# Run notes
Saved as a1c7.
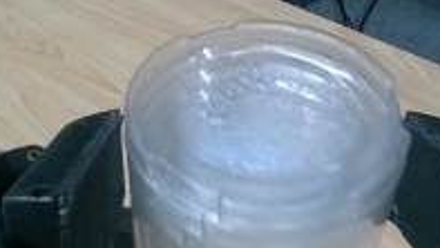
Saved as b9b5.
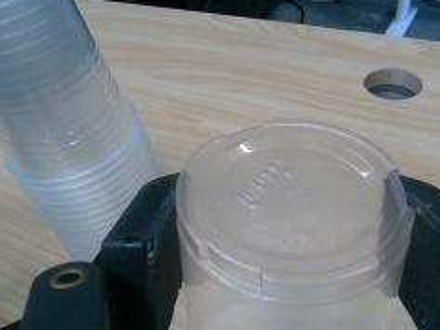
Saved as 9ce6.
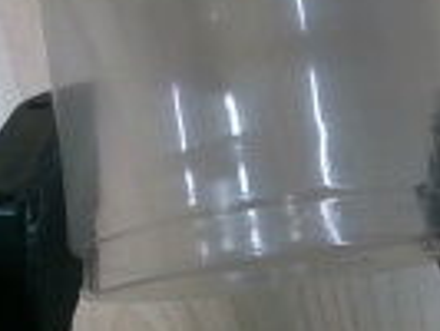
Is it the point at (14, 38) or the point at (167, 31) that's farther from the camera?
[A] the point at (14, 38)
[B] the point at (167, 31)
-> A
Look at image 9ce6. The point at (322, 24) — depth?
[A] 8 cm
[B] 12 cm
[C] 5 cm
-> A
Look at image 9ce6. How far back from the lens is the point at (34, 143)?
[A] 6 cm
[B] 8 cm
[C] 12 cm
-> B
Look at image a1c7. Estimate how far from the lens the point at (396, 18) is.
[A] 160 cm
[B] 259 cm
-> A
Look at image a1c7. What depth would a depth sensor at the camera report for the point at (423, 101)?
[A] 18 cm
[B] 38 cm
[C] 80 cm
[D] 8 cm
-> B
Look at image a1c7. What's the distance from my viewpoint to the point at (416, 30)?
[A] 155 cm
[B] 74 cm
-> A
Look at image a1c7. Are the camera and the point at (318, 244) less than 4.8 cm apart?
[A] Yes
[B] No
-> B
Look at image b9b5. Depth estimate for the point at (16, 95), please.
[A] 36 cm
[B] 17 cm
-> B
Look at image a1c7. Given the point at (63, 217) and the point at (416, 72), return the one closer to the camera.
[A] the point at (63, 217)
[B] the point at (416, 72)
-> A
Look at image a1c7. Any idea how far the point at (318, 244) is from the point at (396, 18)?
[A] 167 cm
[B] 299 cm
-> A
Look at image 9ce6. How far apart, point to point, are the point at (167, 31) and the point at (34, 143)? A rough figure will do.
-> 2 cm.
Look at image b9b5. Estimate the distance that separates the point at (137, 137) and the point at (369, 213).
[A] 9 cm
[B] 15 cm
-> B
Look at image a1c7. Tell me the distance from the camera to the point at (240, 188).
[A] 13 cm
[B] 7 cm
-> B
